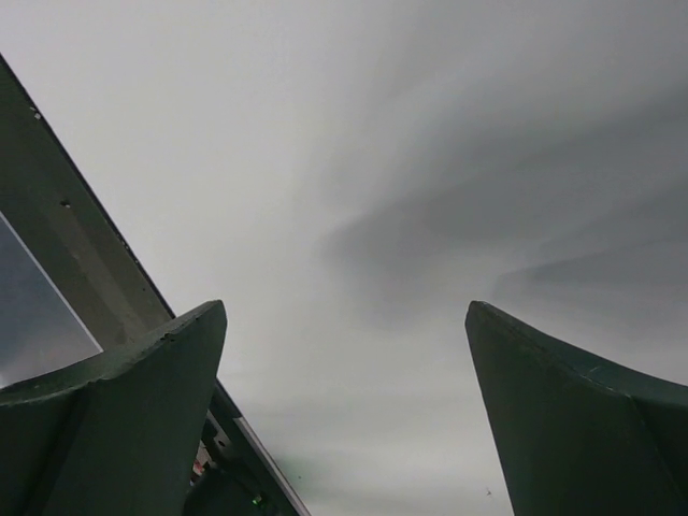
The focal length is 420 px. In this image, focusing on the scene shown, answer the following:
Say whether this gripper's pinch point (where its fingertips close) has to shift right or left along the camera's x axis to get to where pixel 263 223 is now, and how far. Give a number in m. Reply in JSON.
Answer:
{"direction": "left", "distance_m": 0.039}

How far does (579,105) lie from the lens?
126 millimetres

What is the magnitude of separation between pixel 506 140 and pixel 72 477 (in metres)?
0.144

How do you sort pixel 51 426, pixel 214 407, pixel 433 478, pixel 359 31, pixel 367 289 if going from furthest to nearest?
1. pixel 214 407
2. pixel 433 478
3. pixel 367 289
4. pixel 359 31
5. pixel 51 426

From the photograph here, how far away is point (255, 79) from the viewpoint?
174 mm

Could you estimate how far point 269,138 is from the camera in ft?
0.606

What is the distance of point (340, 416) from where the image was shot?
256 millimetres

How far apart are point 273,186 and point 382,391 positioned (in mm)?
123

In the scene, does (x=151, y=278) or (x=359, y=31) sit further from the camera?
(x=151, y=278)

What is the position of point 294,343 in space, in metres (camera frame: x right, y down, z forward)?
(-0.030, 0.051, 0.243)

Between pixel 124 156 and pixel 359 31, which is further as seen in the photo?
pixel 124 156

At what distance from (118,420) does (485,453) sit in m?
0.190

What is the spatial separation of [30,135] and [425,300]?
0.876 feet

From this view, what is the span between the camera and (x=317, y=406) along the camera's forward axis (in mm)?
262

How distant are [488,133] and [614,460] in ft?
0.348

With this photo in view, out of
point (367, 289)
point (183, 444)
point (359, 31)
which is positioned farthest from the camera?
point (367, 289)

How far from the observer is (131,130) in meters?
0.224

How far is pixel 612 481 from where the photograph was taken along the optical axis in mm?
69

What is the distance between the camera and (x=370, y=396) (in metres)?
0.235

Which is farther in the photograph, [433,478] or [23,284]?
[23,284]

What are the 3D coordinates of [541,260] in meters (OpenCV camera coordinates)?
(0.072, 0.002, 0.154)

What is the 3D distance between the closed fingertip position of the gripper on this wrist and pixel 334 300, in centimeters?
6.3

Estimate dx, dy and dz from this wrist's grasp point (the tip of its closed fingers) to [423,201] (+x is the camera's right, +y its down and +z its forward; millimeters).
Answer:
(32, -38, 15)

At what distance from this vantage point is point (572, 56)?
0.398 ft

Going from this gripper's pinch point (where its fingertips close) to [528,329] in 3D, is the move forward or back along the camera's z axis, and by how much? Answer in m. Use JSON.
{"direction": "back", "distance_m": 0.039}

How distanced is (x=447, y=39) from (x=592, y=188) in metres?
0.067

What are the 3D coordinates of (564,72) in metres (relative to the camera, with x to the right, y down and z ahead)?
(0.066, -0.054, 0.124)
